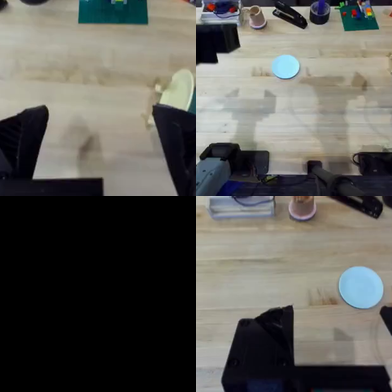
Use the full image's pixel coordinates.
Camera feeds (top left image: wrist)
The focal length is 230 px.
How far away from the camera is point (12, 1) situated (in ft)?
1.79

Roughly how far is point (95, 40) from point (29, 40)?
14.7cm

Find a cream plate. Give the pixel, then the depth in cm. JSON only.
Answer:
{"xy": [176, 93], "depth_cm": 40.9}

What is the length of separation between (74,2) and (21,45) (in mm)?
163

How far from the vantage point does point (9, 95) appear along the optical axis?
0.47 meters

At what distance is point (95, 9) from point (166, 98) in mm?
266

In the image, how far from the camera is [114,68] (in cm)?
49.4

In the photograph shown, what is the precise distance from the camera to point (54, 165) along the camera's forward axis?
17.17 inches

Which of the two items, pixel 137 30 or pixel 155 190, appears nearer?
pixel 155 190

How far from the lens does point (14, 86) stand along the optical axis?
0.48m

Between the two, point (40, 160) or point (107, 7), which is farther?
point (107, 7)

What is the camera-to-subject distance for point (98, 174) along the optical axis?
0.43 m

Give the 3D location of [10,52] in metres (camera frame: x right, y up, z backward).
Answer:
(-0.191, 0.100, -0.504)

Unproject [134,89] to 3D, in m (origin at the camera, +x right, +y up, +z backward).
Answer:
(0.076, 0.018, -0.481)

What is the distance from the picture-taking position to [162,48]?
51.0 centimetres

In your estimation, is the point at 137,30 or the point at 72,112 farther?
the point at 137,30

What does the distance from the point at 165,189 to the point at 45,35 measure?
15.82 inches

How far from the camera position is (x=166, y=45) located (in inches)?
20.19

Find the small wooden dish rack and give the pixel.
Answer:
(150, 114)
